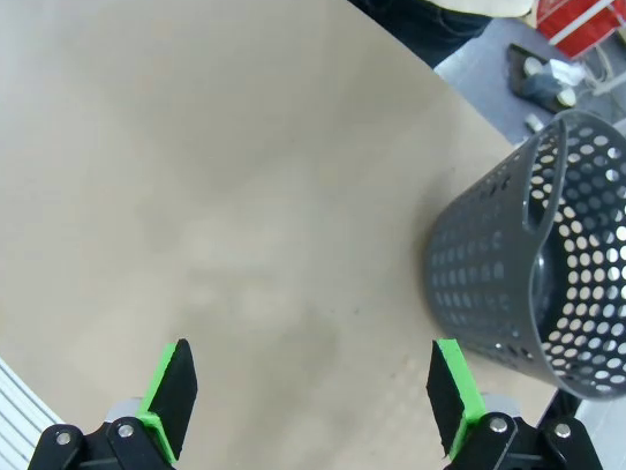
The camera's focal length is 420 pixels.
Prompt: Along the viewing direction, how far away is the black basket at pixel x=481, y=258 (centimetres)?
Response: 32.1 centimetres from the camera.

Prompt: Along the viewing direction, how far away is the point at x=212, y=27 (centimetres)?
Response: 45.1 centimetres from the camera.

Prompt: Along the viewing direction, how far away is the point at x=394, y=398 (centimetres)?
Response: 43.4 centimetres from the camera.

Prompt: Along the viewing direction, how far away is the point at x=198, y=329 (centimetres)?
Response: 40.1 centimetres from the camera.

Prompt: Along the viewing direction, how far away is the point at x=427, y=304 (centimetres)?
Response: 45.8 centimetres from the camera.

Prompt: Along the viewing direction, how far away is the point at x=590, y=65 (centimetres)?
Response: 185.7 centimetres from the camera.

